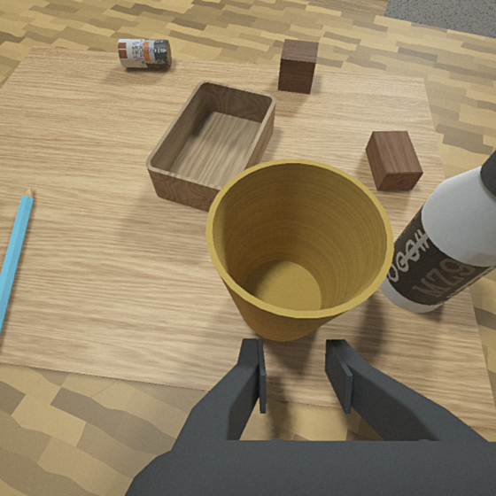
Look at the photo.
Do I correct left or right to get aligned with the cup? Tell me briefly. I'd say right.
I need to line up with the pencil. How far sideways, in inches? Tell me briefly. Roughly 7.6 inches to the left.
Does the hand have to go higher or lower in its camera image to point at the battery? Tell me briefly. Up, as the camera sees it.
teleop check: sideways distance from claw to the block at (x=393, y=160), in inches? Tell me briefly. Probably 3.7 inches to the right.
